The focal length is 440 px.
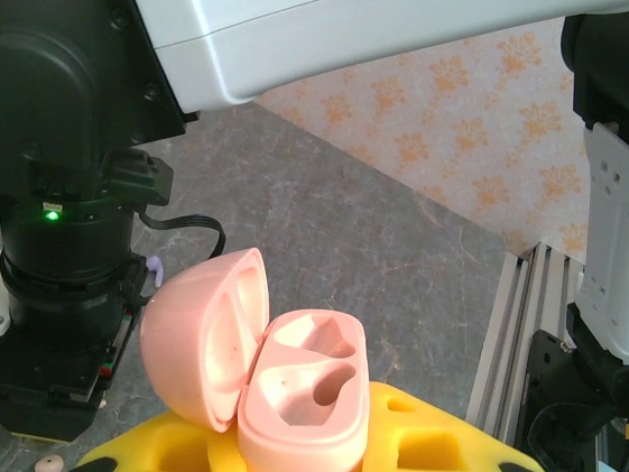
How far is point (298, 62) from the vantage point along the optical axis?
0.15 meters

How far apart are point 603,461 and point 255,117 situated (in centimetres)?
62.2

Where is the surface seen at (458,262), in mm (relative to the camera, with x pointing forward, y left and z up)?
(583, -188, -36)

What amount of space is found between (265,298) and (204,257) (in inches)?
14.38

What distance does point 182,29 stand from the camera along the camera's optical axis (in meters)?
0.13

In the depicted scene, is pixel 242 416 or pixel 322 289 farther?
pixel 322 289

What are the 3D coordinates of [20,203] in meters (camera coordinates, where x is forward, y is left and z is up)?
(0.170, 0.117, 0.013)

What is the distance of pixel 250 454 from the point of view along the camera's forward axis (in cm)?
6.0

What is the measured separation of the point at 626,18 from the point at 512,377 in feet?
1.23

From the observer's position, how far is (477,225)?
671 millimetres

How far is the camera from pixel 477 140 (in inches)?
26.47

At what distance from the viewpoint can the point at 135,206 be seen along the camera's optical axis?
202 millimetres

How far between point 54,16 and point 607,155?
0.25 metres

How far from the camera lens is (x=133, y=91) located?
5.57 inches

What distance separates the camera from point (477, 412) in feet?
1.36

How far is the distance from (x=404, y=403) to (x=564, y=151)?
65.6 centimetres

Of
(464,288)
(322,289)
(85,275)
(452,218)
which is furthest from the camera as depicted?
(452,218)

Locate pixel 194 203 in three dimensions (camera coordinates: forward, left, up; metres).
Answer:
(0.506, 0.138, 0.037)

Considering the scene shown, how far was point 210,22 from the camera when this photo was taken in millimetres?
134

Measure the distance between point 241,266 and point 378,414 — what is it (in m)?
0.04

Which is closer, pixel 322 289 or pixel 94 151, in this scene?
pixel 94 151

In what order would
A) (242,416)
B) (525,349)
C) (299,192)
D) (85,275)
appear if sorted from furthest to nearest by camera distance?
(299,192), (525,349), (85,275), (242,416)

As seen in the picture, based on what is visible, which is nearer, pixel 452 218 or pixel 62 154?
pixel 62 154
